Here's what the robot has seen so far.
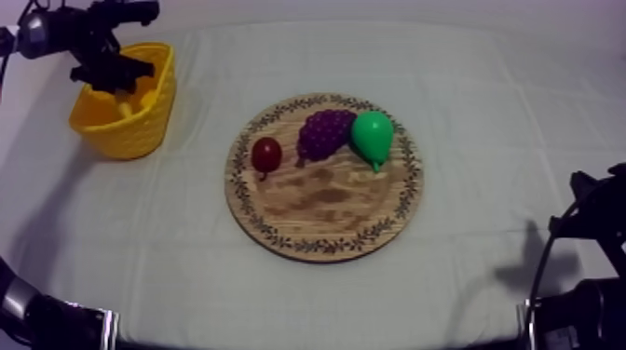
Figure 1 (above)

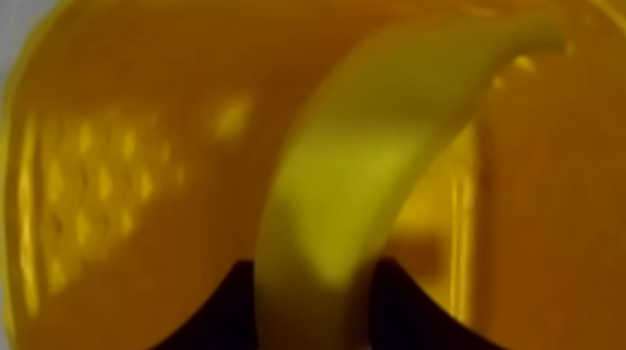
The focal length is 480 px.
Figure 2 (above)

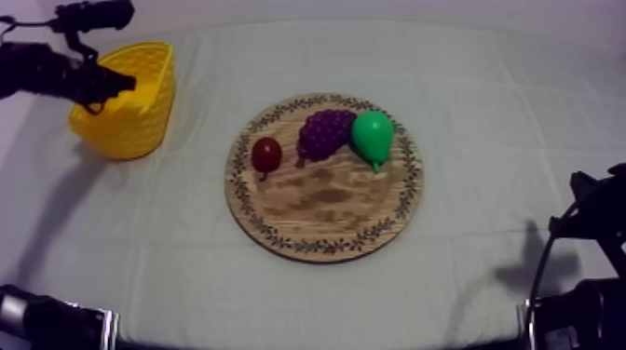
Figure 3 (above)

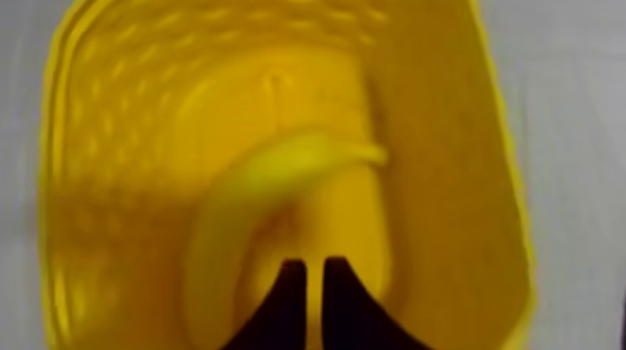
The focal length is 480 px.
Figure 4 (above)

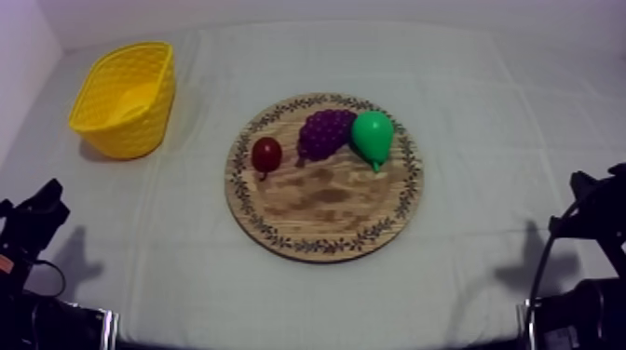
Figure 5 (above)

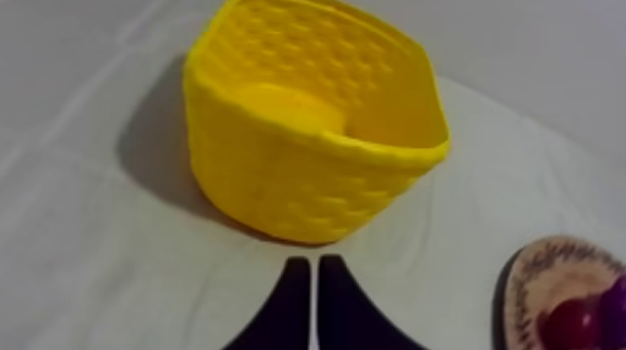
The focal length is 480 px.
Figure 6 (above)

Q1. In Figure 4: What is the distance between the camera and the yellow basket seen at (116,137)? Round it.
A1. 23 centimetres

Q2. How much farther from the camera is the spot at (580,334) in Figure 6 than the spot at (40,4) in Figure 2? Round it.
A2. 11 centimetres

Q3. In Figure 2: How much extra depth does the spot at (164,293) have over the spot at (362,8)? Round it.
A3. 4 centimetres

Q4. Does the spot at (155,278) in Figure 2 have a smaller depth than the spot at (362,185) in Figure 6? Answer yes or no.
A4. yes

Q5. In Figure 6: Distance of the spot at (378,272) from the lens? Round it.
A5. 38 centimetres

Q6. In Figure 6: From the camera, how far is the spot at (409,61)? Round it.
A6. 44 centimetres

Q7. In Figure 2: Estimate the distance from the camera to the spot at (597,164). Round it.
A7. 13 centimetres

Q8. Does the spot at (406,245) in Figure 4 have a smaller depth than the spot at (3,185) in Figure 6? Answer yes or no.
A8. yes

